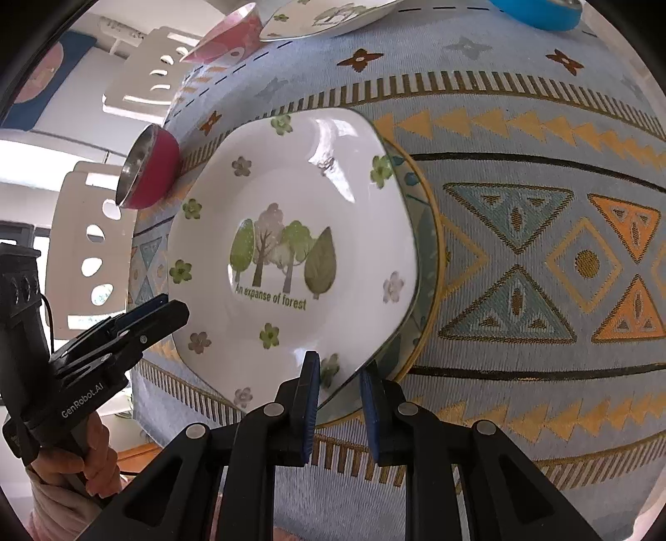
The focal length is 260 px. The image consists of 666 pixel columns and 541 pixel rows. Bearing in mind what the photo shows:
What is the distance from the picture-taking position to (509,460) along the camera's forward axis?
0.162 ft

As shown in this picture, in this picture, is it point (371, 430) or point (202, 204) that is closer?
point (371, 430)

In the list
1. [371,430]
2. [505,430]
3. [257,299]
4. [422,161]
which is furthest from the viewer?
[257,299]

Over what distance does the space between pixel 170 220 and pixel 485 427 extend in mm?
343

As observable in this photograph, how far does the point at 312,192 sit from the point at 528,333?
149 millimetres

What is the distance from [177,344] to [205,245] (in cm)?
7.9

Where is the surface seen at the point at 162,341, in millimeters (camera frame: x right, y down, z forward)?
(-211, 57, 257)

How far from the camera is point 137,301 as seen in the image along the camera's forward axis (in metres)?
0.30

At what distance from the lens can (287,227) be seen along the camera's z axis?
6.20 inches

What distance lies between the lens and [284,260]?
0.519 ft

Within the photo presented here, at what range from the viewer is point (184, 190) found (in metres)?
0.25

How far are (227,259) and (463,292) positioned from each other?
0.16m

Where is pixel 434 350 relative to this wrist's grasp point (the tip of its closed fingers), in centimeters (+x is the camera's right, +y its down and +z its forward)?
(5.3, -0.6, 0.3)

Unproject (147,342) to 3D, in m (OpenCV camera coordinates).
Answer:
(-0.114, 0.029, 0.124)

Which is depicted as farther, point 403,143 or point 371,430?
point 403,143

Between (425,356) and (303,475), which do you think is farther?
(303,475)

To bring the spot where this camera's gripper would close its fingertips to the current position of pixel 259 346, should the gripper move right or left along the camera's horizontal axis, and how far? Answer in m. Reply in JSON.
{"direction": "left", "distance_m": 0.051}

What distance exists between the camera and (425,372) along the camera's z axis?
13.4 cm

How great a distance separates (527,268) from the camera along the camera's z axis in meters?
0.11

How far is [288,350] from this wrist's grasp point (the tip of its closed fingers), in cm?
3.7

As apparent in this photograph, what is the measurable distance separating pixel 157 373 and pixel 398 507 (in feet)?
1.02

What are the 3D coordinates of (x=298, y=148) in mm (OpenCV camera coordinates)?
(-23, -91, 140)

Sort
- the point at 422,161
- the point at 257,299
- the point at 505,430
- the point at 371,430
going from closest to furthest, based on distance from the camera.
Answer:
the point at 371,430
the point at 505,430
the point at 422,161
the point at 257,299

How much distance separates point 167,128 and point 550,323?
56.1 cm

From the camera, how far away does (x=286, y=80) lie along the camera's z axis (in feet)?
0.63

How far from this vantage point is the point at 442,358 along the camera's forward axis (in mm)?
130

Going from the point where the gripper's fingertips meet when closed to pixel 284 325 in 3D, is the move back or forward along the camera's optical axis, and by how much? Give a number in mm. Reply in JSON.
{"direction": "forward", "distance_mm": 27}
